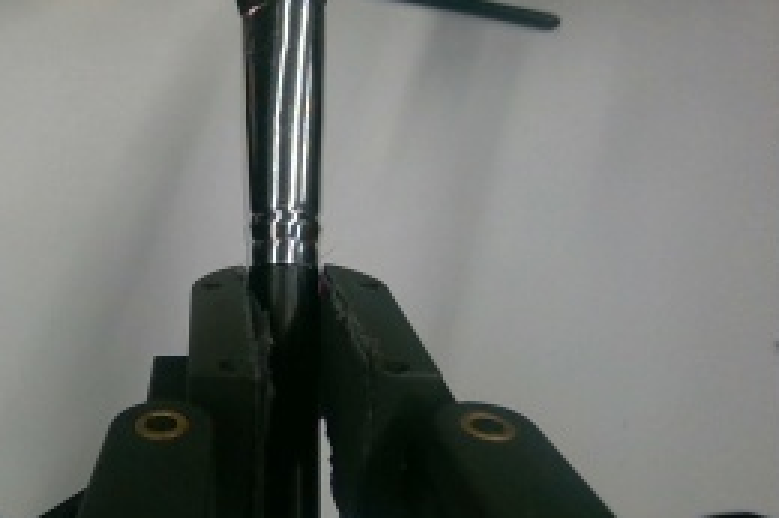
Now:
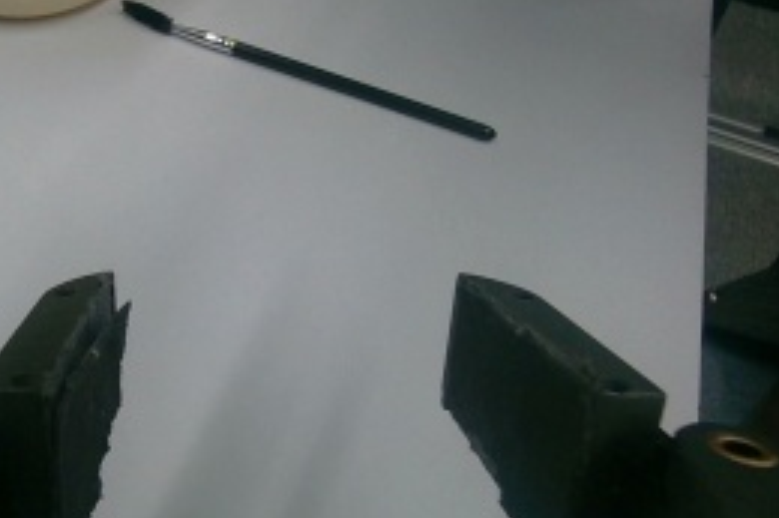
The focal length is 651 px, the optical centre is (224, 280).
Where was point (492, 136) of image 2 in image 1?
[556, 24]
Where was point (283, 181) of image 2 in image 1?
[353, 106]
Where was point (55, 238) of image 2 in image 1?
[149, 198]
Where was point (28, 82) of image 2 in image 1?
[85, 40]
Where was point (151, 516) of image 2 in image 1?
hidden
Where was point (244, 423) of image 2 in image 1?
hidden
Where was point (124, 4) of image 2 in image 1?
out of view
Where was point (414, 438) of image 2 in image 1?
[514, 341]
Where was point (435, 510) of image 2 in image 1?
[541, 403]
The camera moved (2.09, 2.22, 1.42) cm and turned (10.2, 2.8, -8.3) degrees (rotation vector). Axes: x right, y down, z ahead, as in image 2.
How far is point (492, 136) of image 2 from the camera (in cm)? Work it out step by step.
Match in image 1: (556, 24)
Lens distortion: small
With the camera's turn undone = (556, 24) rotated by (-10.2, -2.8, 8.3) degrees = (526, 198)
Parallax in y = 198 - 136 = 62 px
Pixels from centre = 198 - 280 = -82 px
Depth = (focal length × move down - pixels from centre × move ahead) / parallax = (651 × 2.22 - (-82) × 1.42) / 62 = (1445.22 - (-116.44)) / 62 = 1561.66 / 62 = 25.2 cm
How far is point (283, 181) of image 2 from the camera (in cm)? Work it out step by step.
Match in image 1: (353, 106)
Lens distortion: small
With the camera's turn undone = (353, 106) rotated by (-10.2, -2.8, 8.3) degrees = (332, 244)
Parallax in y = 244 - 181 = 63 px
Pixels from centre = 244 - 280 = -36 px
Depth = (focal length × move down - pixels from centre × move ahead) / parallax = (651 × 2.22 - (-36) × 1.42) / 63 = (1445.22 - (-51.12)) / 63 = 1496.34 / 63 = 23.8 cm
